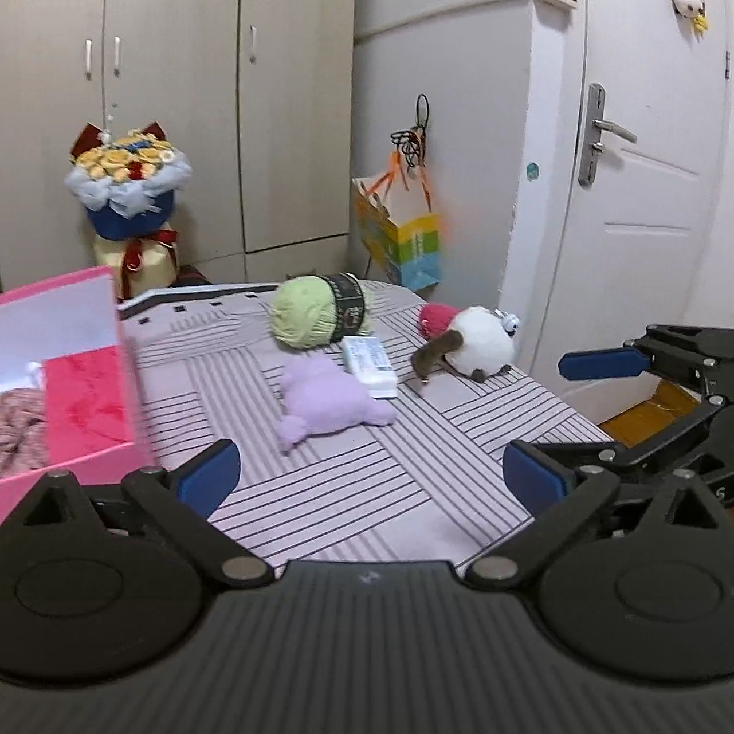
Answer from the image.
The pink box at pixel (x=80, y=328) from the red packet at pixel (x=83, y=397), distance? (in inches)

Approximately 4.6in

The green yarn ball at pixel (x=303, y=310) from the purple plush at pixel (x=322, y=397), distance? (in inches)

Approximately 4.6in

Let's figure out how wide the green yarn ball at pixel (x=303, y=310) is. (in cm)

Approximately 7.1cm

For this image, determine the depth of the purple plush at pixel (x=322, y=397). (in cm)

Approximately 35.5cm

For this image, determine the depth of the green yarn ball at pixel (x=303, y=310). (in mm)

Approximately 435mm

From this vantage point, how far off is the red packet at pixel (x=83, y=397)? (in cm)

Approximately 31.6cm

